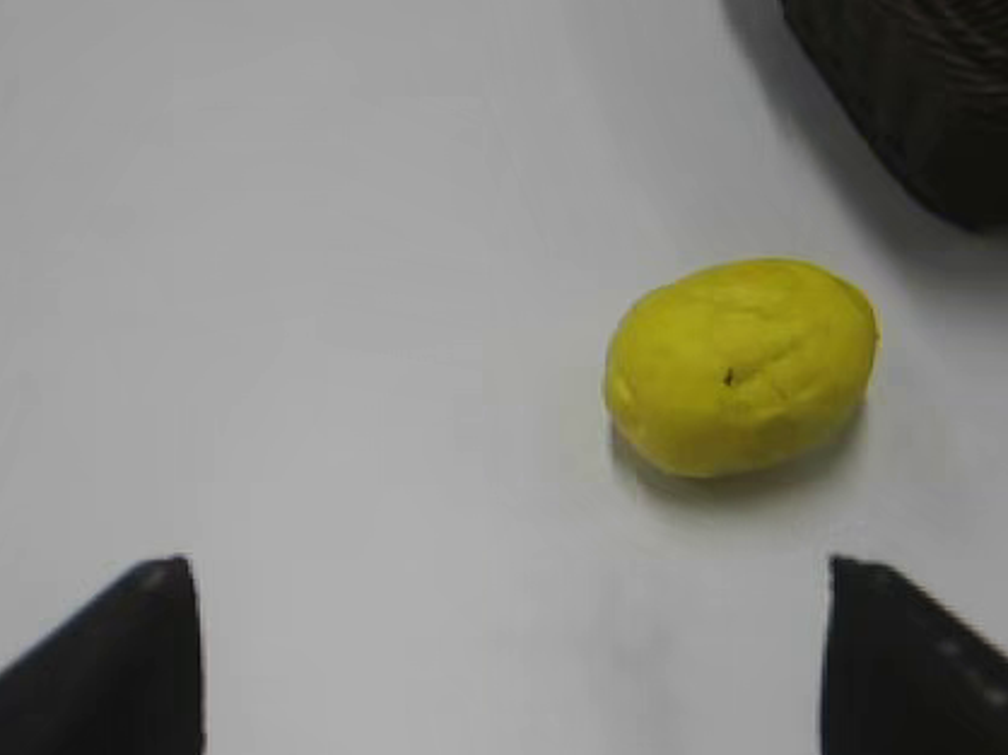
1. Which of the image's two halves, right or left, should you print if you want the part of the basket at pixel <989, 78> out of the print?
left
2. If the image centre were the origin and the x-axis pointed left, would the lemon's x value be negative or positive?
negative
